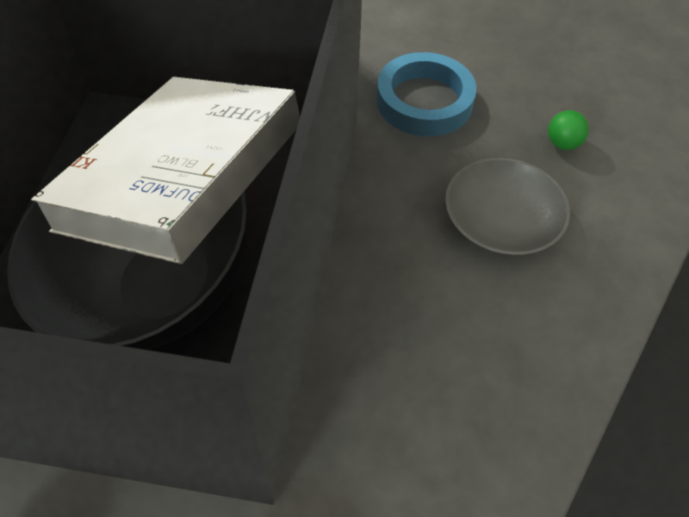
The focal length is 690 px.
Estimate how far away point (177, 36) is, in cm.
66.2
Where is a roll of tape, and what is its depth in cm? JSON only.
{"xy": [431, 71], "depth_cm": 76.0}
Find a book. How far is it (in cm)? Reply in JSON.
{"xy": [170, 167], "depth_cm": 48.5}
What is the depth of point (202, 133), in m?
0.514
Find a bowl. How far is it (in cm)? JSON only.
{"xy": [507, 206], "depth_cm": 66.3}
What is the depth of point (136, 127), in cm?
53.4
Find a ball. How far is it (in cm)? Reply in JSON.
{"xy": [567, 130], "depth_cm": 68.2}
